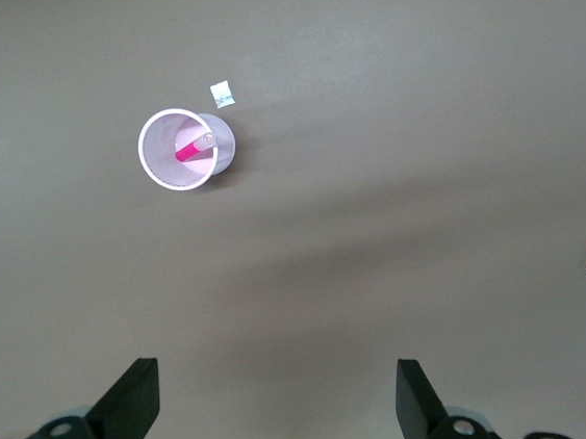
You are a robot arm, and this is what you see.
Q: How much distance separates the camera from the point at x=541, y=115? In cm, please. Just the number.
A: 49.2
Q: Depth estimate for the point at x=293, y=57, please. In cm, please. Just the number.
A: 50.5
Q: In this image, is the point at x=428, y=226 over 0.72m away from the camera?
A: Nope.
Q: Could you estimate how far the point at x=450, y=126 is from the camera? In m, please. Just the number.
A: 0.506
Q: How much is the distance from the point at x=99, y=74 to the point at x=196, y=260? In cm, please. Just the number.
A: 28.1
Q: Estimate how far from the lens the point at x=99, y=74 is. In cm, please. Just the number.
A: 53.3
